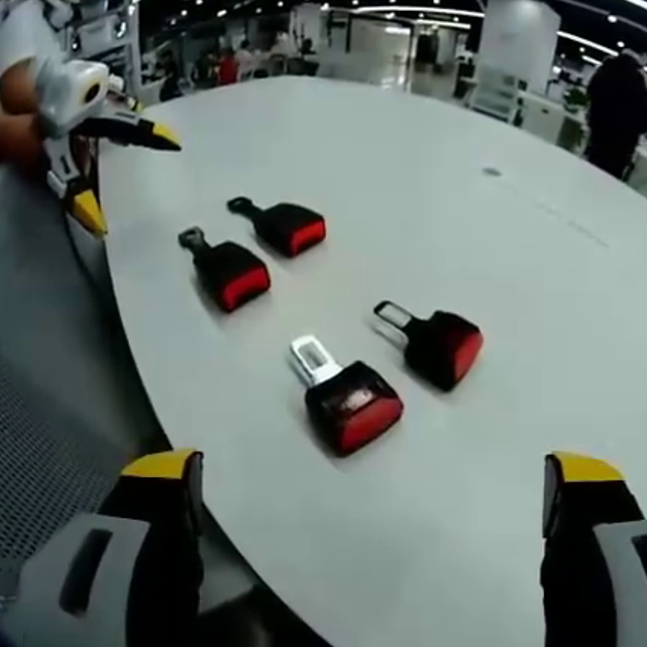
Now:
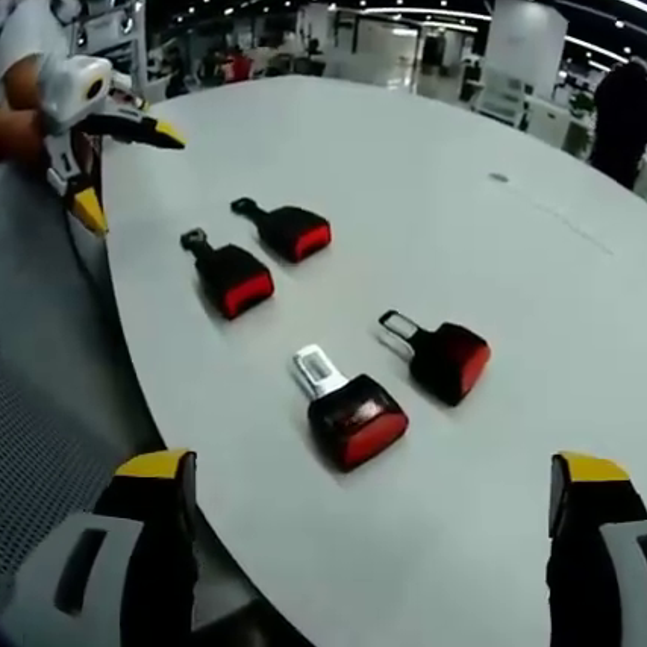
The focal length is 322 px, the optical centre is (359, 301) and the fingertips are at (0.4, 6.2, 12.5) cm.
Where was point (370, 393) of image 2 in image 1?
[365, 379]
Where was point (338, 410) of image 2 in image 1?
[334, 395]
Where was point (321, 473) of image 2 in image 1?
[319, 458]
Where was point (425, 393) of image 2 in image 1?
[419, 379]
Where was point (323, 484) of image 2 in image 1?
[320, 469]
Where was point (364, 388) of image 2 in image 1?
[359, 374]
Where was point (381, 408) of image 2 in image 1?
[376, 393]
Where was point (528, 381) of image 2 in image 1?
[521, 369]
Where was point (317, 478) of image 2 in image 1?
[314, 463]
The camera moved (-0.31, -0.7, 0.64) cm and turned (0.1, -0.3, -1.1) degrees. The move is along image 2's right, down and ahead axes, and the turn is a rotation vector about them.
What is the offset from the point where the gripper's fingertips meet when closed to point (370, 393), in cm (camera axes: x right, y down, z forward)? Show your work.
Match in image 1: (365, 379)
Lens distortion: small
With the camera's turn undone = (365, 379) rotated by (-0.1, 0.3, 1.1) degrees = (365, 380)
Shift in y = 380 - 393 = -13 px
Pixels from centre = 380 - 301 = 79 px
Depth = (focal length · move down - pixels from centre · move ahead) / shift = (322 · (-0.7) - 79 · 0.64) / (-13) = (-225.4 - 50.56) / (-13) = -275.96 / (-13) = 21.2 cm
Right of the camera = (x - centre x) · depth / focal length = (370 - 359) · 21.2 / 322 = 0.7 cm
Down from the camera = (y - centre y) · depth / focal length = (393 - 301) · 21.2 / 322 = 6.1 cm
Offset = (right, down, depth) - fingertips = (0.7, 6.1, 21.2) - (0.4, 6.2, 12.5) = (0.3, -0.1, 8.7) cm
If I closed now, would that point be between the fingertips? no
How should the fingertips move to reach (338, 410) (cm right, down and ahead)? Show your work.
Match in image 1: (334, 395)
Lens distortion: small
With the camera's turn undone = (334, 395) rotated by (-0.1, 0.3, 1.1) degrees = (334, 395)
Shift in y = 395 - 410 = -15 px
Pixels from centre = 395 - 301 = 94 px
Depth = (focal length · move down - pixels from centre · move ahead) / shift = (322 · (-0.7) - 94 · 0.64) / (-15) = (-225.4 - 60.16) / (-15) = -285.56 / (-15) = 19.0 cm
Right of the camera ≈ -1.3 cm
Down from the camera ≈ 6.7 cm
Offset = (right, down, depth) - fingertips = (-1.3, 6.7, 19.0) - (0.4, 6.2, 12.5) = (-1.7, 0.5, 6.5) cm
If I closed now, would that point be between the fingertips? no
